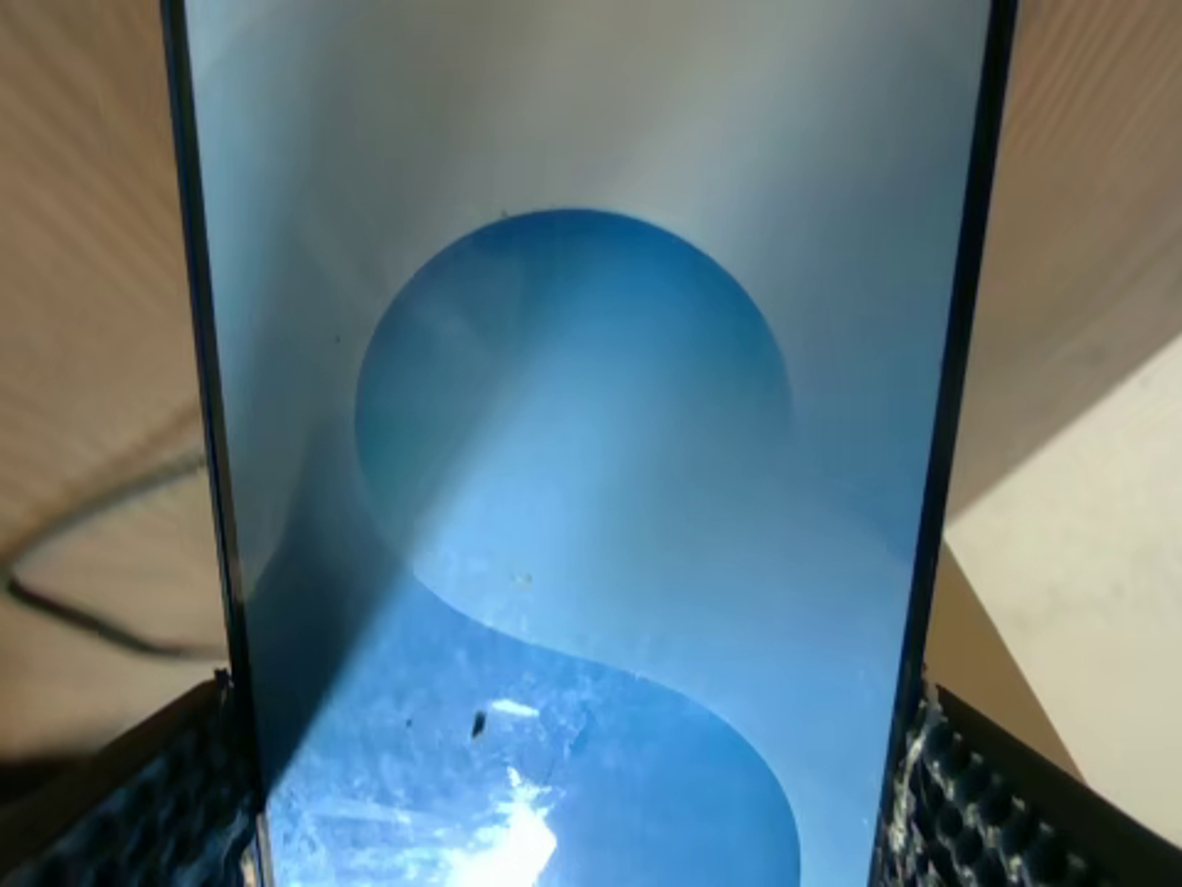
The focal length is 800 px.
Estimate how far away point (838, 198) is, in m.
0.070
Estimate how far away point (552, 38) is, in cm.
6.7
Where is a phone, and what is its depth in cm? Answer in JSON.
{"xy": [584, 225], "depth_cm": 7.2}
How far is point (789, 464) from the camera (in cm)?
7.8
